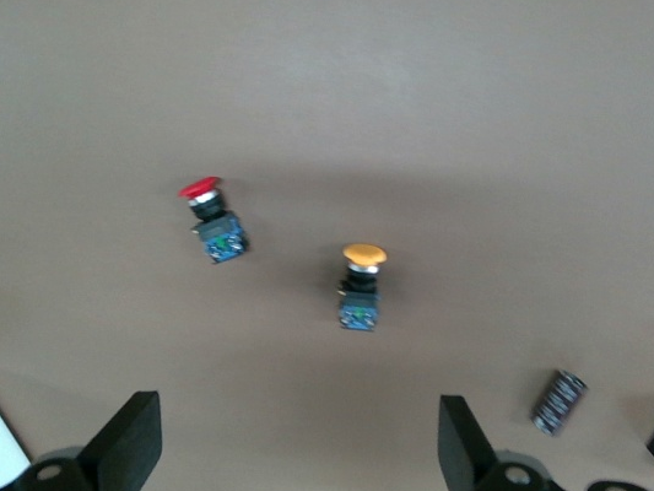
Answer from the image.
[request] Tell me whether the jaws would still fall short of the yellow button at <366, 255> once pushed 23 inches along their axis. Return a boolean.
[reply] false
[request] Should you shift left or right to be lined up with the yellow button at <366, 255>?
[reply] right
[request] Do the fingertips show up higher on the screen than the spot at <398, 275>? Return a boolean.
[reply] false
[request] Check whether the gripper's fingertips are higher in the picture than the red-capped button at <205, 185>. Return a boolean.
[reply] false
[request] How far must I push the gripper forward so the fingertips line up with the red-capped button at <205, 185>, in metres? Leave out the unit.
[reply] 0.285
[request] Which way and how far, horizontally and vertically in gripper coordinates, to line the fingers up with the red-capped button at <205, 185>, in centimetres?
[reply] left 10.6 and up 7.2
